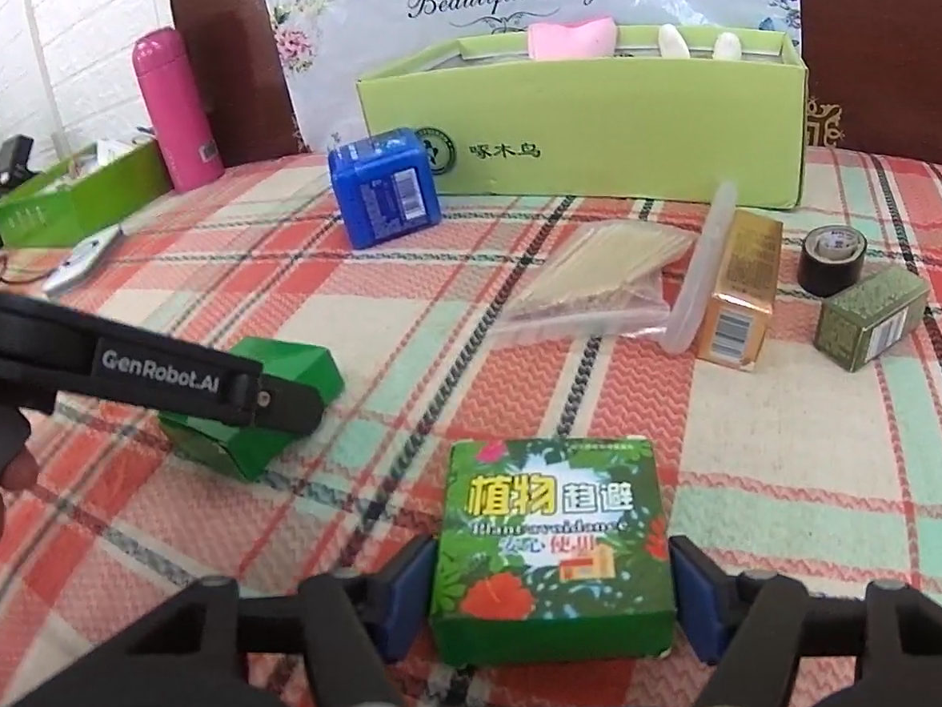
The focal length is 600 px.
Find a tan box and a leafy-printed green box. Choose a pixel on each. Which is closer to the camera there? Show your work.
Tan box: at (739, 308), depth ≈ 21.1 cm
Leafy-printed green box: at (553, 564), depth ≈ 13.1 cm
Comparison: 13.1 < 21.1
Closer to the camera: leafy-printed green box
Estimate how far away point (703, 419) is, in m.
0.21
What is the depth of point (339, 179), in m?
0.31
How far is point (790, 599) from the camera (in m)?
0.09
